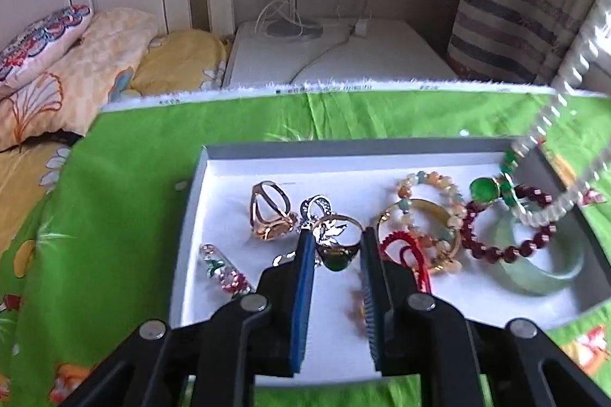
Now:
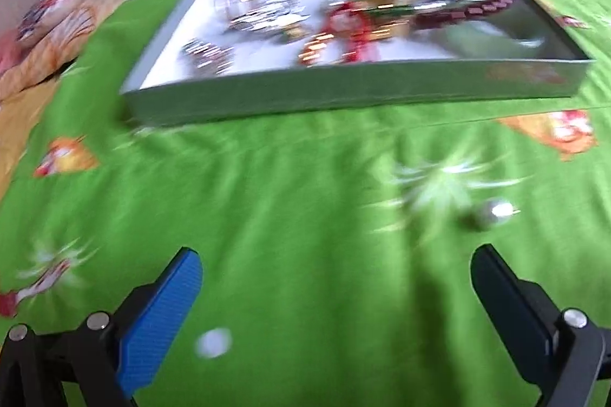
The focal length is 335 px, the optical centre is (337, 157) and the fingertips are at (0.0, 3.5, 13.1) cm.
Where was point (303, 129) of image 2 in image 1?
[375, 405]
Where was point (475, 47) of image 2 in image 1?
[524, 281]
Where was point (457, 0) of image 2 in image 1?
[507, 212]
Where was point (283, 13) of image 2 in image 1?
[325, 232]
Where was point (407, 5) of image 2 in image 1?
[459, 227]
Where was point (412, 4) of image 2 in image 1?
[463, 223]
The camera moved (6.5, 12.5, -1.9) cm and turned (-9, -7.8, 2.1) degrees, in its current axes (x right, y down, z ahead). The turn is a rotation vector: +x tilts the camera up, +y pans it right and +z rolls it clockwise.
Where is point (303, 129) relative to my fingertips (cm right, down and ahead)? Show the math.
Match in image 1: (375, 405)
Lens distortion: too large to triangulate
Depth by eye ≈ 17.9 cm
Right of the camera = (x - centre x) × depth / focal length = (303 - 337) × 17.9 / 335 = -1.8 cm
Down from the camera = (y - centre y) × depth / focal length = (129 - 157) × 17.9 / 335 = -1.5 cm
From the fingertips = (right, down, depth) - fingertips = (-1.8, -1.5, 17.9) - (0.0, 3.5, 13.1) = (-1.8, -5.0, 4.8) cm
Between the fingers? no
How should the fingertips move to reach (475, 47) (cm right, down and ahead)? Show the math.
Match in image 1: (524, 281)
Lens distortion: too large to triangulate
Depth by eye ≈ 20.4 cm
Right of the camera ≈ 9.3 cm
Down from the camera ≈ -7.5 cm
From the fingertips = (right, down, depth) - fingertips = (9.3, -7.5, 20.4) - (0.0, 3.5, 13.1) = (9.3, -11.0, 7.3) cm
Between the fingers? no
